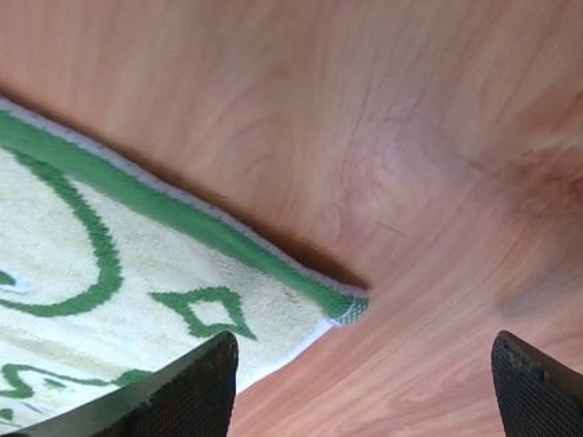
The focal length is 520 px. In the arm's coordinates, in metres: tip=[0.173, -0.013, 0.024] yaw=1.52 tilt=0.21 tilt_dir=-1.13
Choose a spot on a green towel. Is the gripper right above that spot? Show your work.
Green towel: pixel (90, 272)
Going straight down, the gripper lands at: (373, 306)
Gap right in the image: about -0.095 m
Gap up in the image: about -0.006 m, ignoring height (the point only appears above the landing spot because of the viewpoint)
Image right, in the arm's axes = (cos(yaw), sin(yaw)) = (cos(1.52), sin(1.52)) = (0.051, 0.999)
Image up, in the arm's axes = (-sin(yaw), cos(yaw)) = (-0.999, 0.051)
Move = gap right * image right + gap up * image up = -0.095 * (0.051, 0.999) + (-0.006) * (-0.999, 0.051) = (0.001, -0.095) m
New position = tip + move = (0.173, -0.013) + (0.001, -0.095) = (0.174, -0.108) m
Length of the move = sqrt(0.001^2 + (-0.095)^2) = 0.095 m
Lined up (within 0.02 m)? 0.095 >= 0.02, so no
